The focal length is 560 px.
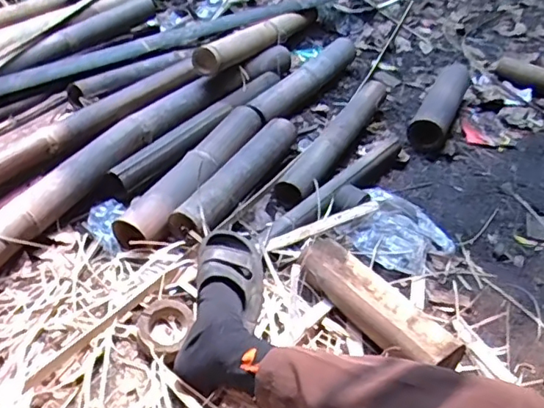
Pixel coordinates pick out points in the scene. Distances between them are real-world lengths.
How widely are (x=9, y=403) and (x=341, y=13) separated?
5.241 feet

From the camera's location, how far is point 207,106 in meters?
1.312

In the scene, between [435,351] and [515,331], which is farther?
[515,331]

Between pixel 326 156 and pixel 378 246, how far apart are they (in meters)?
0.254

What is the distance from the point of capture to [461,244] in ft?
3.567

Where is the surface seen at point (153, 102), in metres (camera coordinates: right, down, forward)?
(-0.265, -0.227, 1.238)

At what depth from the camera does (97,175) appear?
3.552 feet

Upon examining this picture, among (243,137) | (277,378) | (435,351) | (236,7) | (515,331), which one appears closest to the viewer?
(277,378)

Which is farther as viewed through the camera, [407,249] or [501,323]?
[407,249]

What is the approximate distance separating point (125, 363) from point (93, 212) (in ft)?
1.069

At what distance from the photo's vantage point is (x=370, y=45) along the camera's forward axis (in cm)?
176.6

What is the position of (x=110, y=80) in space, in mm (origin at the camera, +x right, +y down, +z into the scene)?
(-365, -280, 1257)

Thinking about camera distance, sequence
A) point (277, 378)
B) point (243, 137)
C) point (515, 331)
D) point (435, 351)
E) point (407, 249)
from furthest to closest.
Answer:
1. point (243, 137)
2. point (407, 249)
3. point (515, 331)
4. point (435, 351)
5. point (277, 378)

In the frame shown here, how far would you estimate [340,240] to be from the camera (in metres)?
1.053

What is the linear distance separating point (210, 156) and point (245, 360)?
0.511m

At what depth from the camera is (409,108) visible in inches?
58.36

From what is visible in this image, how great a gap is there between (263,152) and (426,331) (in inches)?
20.73

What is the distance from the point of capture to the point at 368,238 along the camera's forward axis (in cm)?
105.4

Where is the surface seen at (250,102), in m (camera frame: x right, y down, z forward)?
(-0.051, -0.241, 1.318)

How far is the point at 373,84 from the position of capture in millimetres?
1482

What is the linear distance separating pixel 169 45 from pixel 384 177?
66.9 centimetres

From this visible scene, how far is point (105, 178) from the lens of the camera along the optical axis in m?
1.088

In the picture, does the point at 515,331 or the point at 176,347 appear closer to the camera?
the point at 176,347
